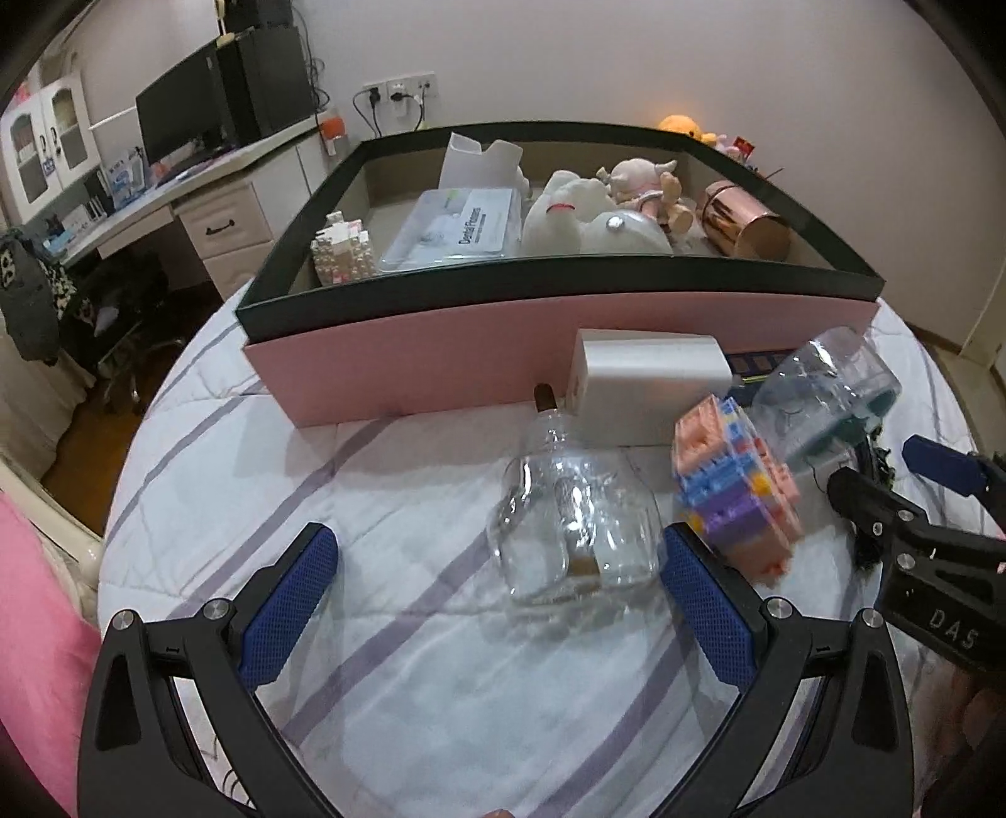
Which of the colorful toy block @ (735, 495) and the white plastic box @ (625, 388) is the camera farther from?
the white plastic box
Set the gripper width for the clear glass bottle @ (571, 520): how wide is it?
4.4 cm
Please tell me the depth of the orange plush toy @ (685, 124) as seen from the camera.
78.2 cm
